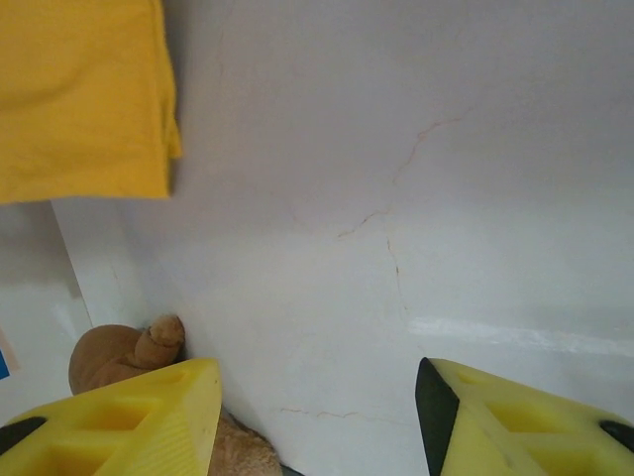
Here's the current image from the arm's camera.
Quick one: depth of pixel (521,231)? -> 0.173 metres
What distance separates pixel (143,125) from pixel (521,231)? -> 0.282 metres
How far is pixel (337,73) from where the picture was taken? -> 0.214 metres
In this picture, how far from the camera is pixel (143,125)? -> 0.310 metres
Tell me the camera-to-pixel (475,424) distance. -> 0.062 metres
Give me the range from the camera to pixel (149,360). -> 0.418 metres
